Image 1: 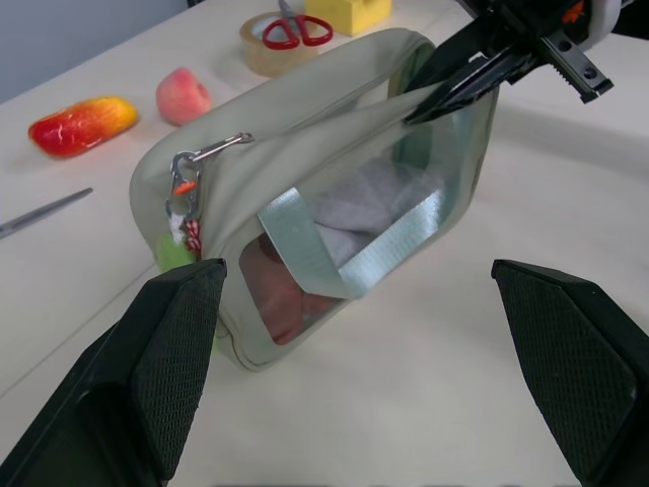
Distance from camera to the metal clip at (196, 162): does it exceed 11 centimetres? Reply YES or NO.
YES
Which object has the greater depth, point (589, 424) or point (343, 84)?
point (343, 84)
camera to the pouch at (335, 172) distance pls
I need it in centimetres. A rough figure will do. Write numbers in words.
twenty-two centimetres
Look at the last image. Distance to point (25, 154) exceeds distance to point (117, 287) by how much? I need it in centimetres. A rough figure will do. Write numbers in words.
twelve centimetres
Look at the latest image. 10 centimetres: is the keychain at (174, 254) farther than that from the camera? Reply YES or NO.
YES
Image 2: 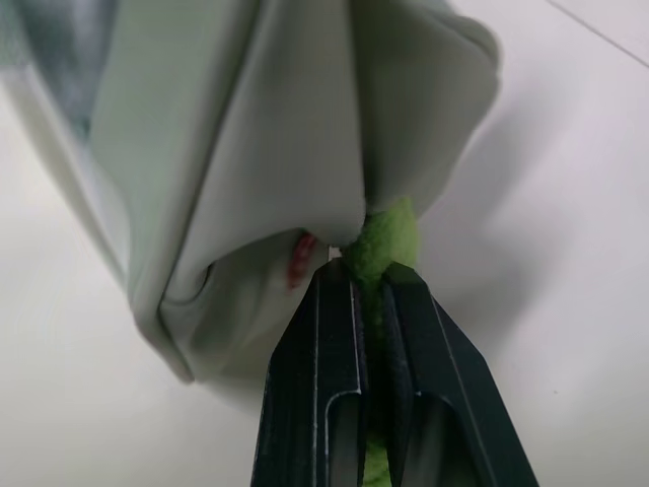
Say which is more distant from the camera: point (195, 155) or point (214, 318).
point (214, 318)
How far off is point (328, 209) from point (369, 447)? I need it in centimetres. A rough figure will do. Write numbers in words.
four centimetres
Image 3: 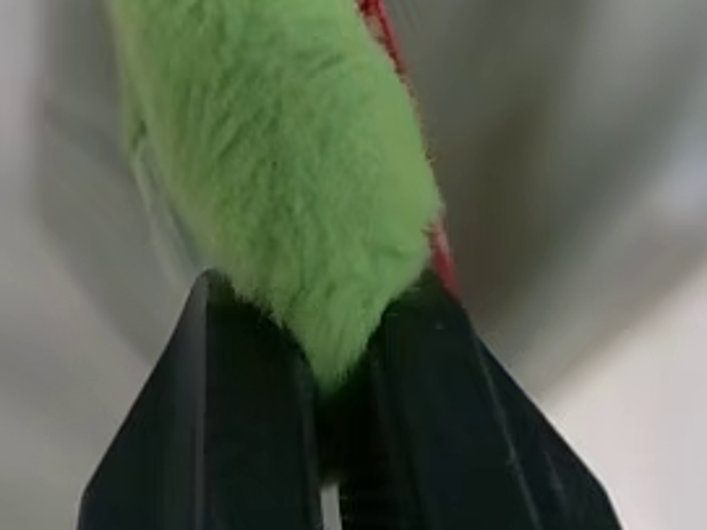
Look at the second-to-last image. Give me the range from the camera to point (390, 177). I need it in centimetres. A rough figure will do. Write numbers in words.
eight centimetres
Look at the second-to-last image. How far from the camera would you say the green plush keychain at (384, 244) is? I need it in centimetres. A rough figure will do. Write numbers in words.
eight centimetres
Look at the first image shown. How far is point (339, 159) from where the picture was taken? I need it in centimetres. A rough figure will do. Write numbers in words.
twenty-one centimetres
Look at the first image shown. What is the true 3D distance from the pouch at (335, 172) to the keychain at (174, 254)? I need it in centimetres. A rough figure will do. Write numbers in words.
nine centimetres
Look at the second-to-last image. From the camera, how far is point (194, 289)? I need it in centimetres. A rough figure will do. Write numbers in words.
seven centimetres
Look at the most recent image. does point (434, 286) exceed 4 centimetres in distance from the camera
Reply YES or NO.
YES
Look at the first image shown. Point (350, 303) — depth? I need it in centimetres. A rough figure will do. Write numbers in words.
thirty-one centimetres
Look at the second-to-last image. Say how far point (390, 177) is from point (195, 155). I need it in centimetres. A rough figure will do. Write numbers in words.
four centimetres
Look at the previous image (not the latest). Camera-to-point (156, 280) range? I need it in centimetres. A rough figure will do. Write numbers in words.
seven centimetres
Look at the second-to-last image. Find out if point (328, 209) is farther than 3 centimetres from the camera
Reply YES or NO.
YES
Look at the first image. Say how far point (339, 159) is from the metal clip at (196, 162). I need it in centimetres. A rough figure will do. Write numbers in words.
seven centimetres
